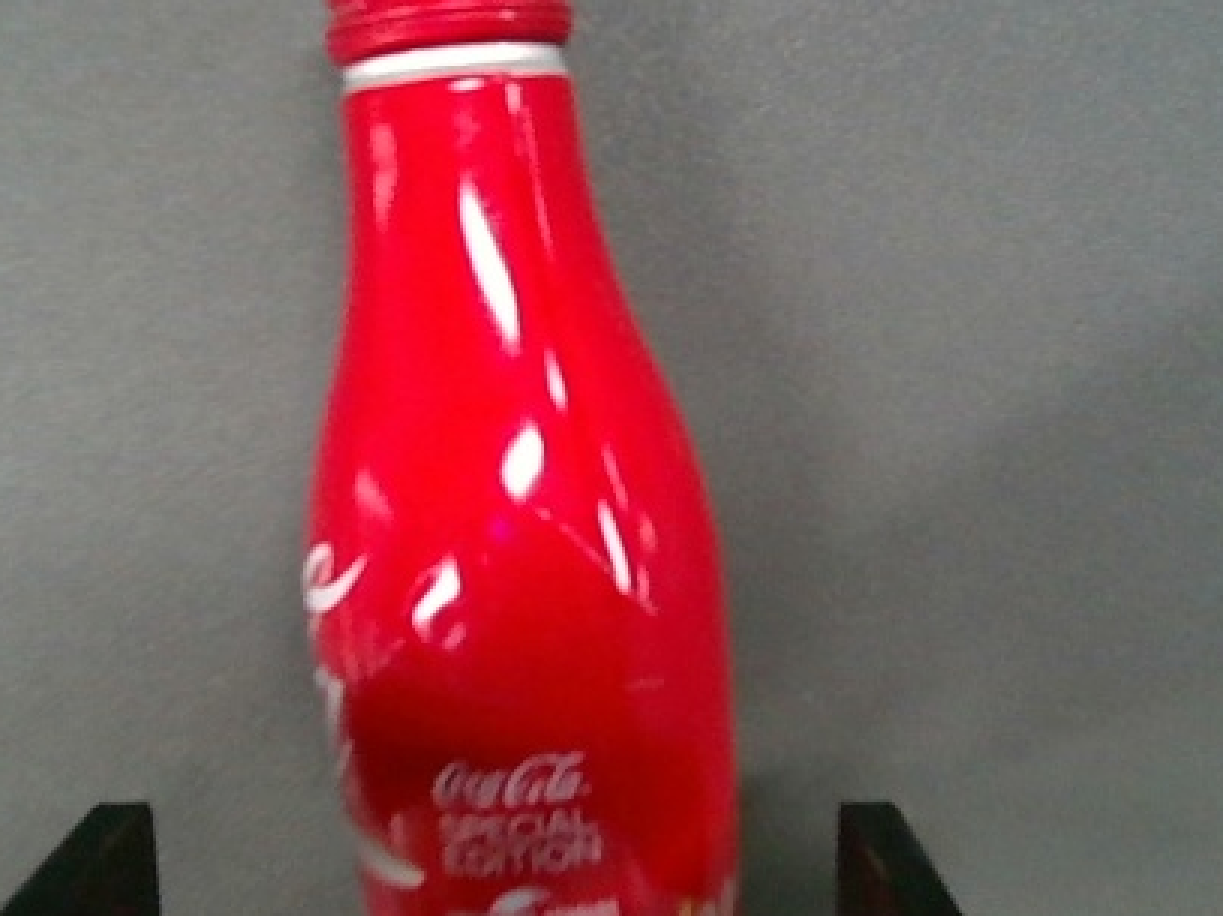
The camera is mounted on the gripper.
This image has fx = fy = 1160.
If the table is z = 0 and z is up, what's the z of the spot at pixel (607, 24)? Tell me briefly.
It's 0.00 m up.

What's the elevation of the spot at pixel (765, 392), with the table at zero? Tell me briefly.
Its height is 0.00 m.

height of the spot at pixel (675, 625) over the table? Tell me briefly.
Its height is 0.04 m.

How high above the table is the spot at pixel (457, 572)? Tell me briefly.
It's 0.05 m up.

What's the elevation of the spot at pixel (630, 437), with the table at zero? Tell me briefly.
Its height is 0.04 m.

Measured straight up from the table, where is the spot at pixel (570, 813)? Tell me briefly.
Its height is 0.05 m.

